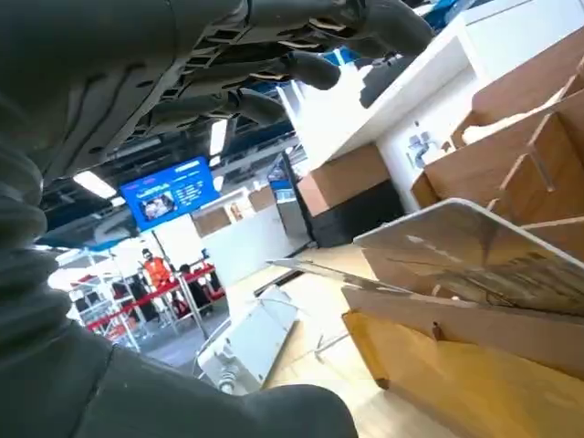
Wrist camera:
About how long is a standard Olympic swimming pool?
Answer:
50 metres
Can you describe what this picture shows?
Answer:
A tilted view past a black robot hand shows a light tabletop with wooden dividers and a white box-shaped device, with a blue screen and a red barrier in the room behind.
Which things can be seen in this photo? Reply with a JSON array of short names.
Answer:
["black robot hand", "wooden dividers", "cardboard box", "blue screen", "white box-shaped device", "white shelf", "red barrier", "ceiling lights", "table"]
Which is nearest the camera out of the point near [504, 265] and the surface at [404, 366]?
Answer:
the point near [504, 265]
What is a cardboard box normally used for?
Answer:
Storing or shipping things
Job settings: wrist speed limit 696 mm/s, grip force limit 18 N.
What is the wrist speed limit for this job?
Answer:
The wrist speed limit is 696 mm/s.
